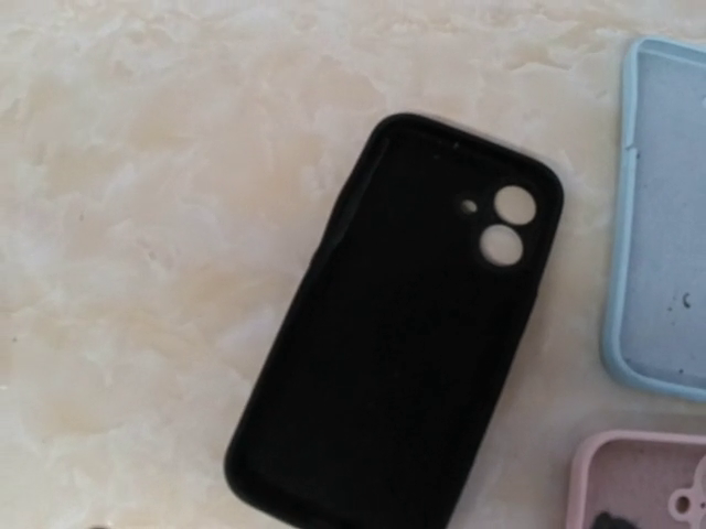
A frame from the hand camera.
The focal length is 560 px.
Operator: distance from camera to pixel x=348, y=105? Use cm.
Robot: 22.2cm
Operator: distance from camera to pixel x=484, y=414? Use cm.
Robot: 18.3cm
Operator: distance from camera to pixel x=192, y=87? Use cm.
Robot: 22.7cm
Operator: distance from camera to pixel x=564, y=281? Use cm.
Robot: 20.0cm
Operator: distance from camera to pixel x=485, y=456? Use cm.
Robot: 18.4cm
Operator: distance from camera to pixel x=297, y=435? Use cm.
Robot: 18.4cm
